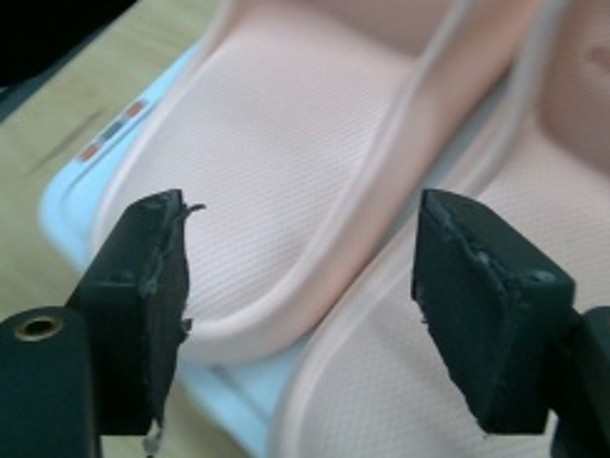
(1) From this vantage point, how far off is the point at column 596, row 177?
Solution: approx. 16.7 centimetres
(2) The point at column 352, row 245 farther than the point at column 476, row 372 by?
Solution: approx. 8.3 centimetres
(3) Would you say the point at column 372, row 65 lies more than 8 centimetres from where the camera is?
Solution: yes
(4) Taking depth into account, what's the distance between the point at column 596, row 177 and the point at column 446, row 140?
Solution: approx. 4.7 centimetres
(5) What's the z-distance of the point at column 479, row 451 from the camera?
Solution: approx. 13.0 centimetres
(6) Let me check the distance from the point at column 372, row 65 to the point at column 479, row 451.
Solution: approx. 12.8 centimetres
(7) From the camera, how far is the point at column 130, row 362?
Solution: approx. 7.5 centimetres
